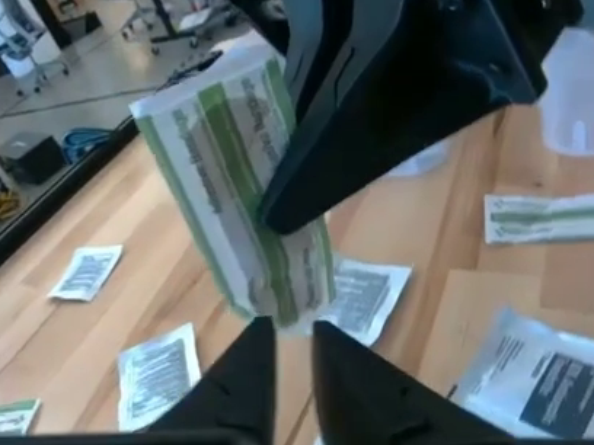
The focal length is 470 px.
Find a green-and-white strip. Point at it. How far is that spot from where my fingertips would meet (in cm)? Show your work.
Where the fingertips would meet: pixel (296, 339), depth ≈ 11.0 cm
Green-and-white strip: pixel (242, 186), depth ≈ 12.8 cm
Forward = object depth - fingertip depth = 12.8 - 11.0 = 1.8 cm
Right of the fingertips ≈ -1.3 cm
Down from the fingertips ≈ -3.8 cm
Straight-line distance = sqrt(forward^2 + right^2 + down^2) = sqrt(1.8^2 + (-1.3)^2 + (-3.8)^2) = 4.4 cm
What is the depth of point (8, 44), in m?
4.64
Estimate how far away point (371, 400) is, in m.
0.07
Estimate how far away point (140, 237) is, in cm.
39.6
